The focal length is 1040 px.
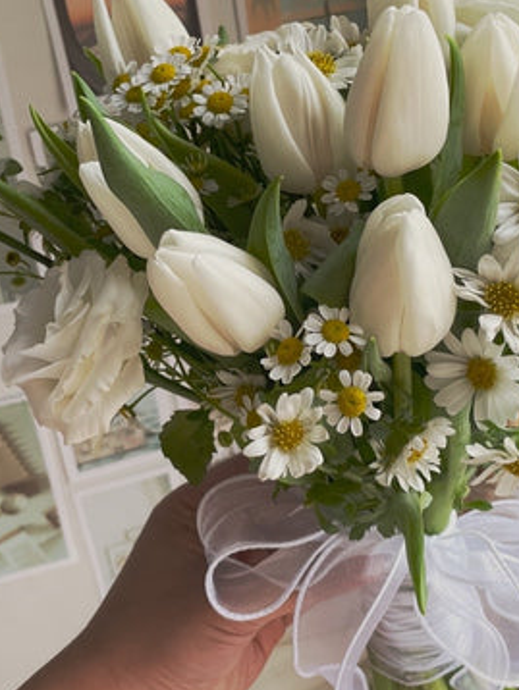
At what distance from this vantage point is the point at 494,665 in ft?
2.26

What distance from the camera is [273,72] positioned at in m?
0.49

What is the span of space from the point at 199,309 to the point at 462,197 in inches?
5.1

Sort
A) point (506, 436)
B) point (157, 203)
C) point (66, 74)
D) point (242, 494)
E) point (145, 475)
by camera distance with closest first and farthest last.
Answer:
point (157, 203), point (506, 436), point (242, 494), point (66, 74), point (145, 475)

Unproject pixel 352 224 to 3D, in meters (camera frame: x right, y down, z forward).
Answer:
(0.05, -0.06, 0.53)

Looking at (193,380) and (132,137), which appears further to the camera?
(193,380)

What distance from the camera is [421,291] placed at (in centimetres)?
45

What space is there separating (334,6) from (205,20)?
0.45ft

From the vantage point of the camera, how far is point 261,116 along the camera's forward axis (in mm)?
493

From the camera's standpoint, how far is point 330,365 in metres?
0.49

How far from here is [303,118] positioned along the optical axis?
0.50 metres

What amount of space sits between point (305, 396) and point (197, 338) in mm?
57

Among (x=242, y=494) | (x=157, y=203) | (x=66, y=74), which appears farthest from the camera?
(x=66, y=74)

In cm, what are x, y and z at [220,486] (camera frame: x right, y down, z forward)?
(-3, 10, 73)

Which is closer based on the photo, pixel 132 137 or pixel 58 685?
pixel 132 137

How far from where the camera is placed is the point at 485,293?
48 centimetres

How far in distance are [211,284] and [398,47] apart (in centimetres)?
13

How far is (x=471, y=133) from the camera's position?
1.67 ft

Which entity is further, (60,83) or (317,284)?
(60,83)

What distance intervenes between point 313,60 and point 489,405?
204mm

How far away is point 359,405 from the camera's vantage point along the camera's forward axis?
0.49 m

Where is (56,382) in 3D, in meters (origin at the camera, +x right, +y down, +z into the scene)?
(-0.11, 0.02, 0.55)

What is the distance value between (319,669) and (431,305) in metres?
0.37
